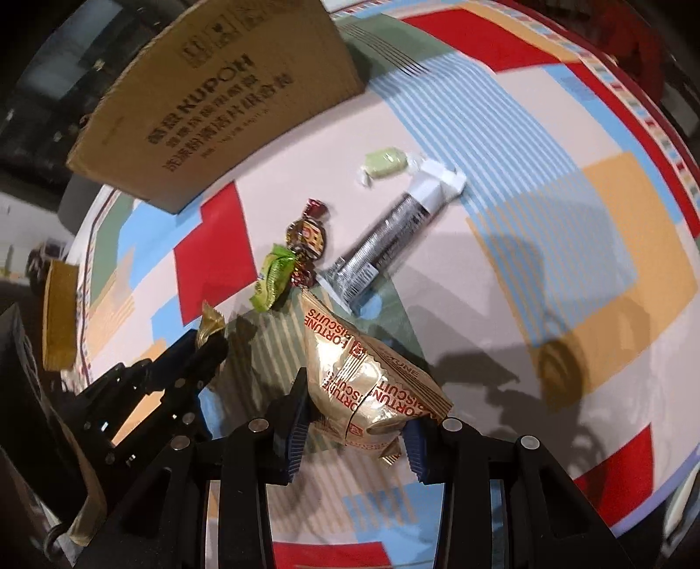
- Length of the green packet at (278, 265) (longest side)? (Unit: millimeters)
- 44 millimeters.
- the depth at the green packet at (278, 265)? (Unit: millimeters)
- 159 millimeters.
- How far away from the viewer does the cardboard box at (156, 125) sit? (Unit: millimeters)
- 128 millimeters.
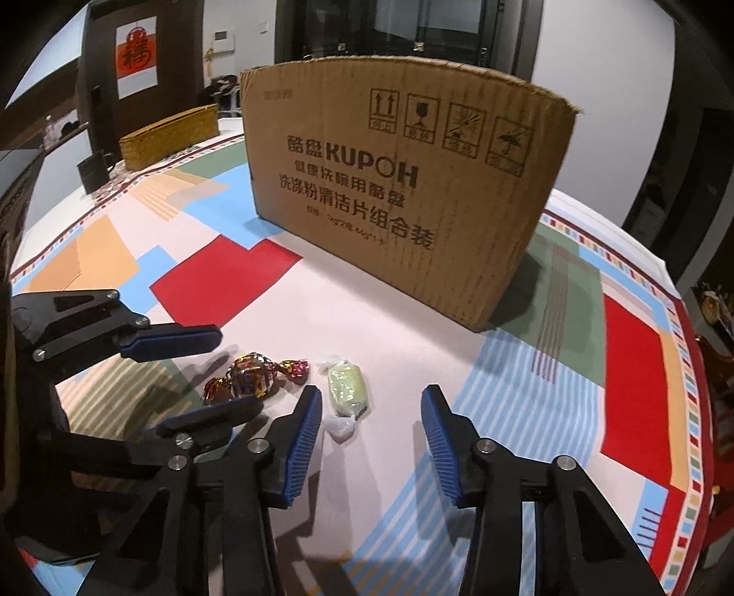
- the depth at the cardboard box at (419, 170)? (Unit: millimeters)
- 125 millimeters.
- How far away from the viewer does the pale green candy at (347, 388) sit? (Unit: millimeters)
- 140 millimeters.
